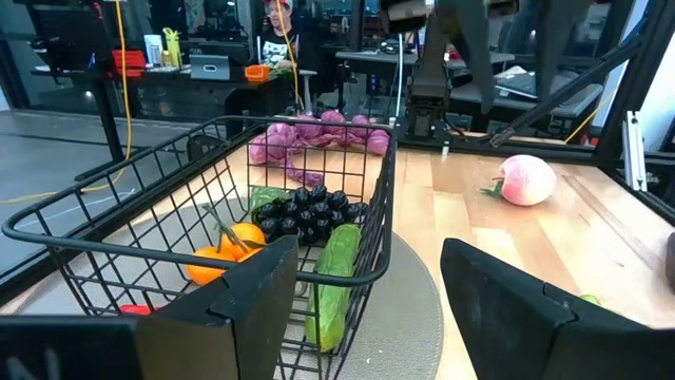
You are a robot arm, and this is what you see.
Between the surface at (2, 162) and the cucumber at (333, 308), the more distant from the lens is the surface at (2, 162).
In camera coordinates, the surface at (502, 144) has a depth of 77.6 centimetres.
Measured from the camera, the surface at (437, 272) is 38.2 centimetres away.
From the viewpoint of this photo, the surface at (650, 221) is 50.6 centimetres away.
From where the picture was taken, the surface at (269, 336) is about 7.8 centimetres away.
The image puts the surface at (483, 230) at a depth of 47.4 centimetres.
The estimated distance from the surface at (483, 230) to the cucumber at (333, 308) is 28.2 centimetres.
